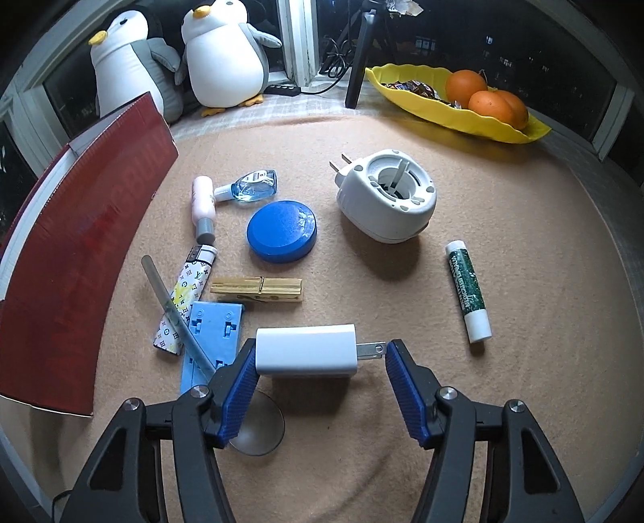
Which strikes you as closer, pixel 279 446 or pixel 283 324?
pixel 279 446

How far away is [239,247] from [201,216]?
44 mm

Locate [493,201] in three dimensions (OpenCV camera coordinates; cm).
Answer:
(17.0, -7.8, 19.8)

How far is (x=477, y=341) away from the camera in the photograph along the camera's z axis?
0.444ft

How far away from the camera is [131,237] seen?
189mm

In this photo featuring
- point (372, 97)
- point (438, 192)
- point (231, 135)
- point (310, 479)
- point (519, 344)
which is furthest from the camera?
point (372, 97)

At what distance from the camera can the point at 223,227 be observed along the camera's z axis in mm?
191

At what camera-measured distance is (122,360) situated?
0.14 metres

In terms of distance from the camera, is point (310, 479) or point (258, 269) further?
point (258, 269)

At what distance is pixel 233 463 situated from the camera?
0.11m

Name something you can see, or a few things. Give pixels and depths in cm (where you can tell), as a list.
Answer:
- white charger (306, 349): 11.0 cm
- clear blue bottle (254, 189)
- clear disc (262, 431)
- grey stick (169, 302): 14.8 cm

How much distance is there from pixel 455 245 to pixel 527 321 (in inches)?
3.41

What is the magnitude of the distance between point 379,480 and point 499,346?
11.7 cm

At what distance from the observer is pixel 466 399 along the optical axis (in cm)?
6.7

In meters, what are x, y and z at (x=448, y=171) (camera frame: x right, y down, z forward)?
(0.129, -0.111, 0.216)

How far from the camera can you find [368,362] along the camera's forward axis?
5.50 inches

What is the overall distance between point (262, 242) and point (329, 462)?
0.14 m

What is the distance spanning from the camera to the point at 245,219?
0.19 metres
